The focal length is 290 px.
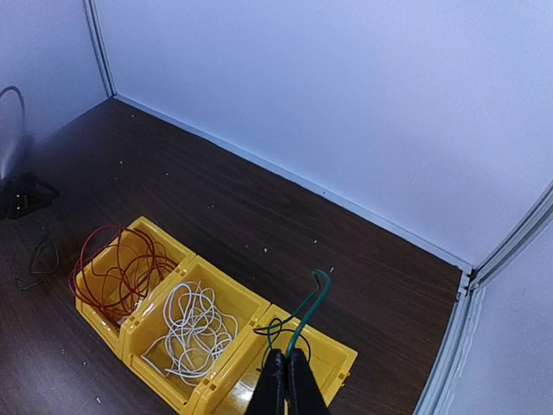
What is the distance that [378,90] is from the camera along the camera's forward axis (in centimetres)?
39.8

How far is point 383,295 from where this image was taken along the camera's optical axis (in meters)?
0.43

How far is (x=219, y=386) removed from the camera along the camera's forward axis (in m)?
0.27

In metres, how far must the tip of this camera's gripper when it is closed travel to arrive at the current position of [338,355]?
0.25

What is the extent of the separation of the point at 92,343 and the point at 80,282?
0.334 ft

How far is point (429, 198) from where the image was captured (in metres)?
0.46

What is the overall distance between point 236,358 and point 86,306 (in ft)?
0.79

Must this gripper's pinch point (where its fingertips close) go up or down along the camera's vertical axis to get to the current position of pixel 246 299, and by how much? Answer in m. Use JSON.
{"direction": "down", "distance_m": 0.061}

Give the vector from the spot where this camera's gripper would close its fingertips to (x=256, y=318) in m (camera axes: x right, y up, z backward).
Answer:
(-0.030, -0.078, -0.236)

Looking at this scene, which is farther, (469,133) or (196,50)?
(196,50)

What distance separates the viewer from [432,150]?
40.4 centimetres

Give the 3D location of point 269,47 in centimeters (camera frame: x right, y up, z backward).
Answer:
(-2.0, 27.2, -45.3)

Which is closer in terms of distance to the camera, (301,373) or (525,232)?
(301,373)

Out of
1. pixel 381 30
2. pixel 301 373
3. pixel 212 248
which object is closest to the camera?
pixel 301 373

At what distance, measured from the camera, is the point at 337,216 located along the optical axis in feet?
1.76

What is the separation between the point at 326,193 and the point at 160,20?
0.54 meters

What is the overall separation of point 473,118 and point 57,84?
3.484 ft

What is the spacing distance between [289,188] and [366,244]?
18.7 cm

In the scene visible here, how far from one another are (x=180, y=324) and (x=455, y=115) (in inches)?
18.70

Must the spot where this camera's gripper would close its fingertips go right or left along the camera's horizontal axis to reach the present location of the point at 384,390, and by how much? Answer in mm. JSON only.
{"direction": "right", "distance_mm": 141}

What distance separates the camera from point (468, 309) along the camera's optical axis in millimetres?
417

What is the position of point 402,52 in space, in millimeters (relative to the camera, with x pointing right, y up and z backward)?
(166, 209, -339)

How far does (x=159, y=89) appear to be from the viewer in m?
0.71

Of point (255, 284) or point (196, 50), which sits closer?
point (255, 284)

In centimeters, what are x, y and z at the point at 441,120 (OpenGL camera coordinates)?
(23.1, 12.2, -36.7)

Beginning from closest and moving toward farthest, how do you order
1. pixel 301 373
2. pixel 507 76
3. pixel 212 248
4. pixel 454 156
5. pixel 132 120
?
1. pixel 301 373
2. pixel 507 76
3. pixel 454 156
4. pixel 212 248
5. pixel 132 120

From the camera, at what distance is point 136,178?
0.58m
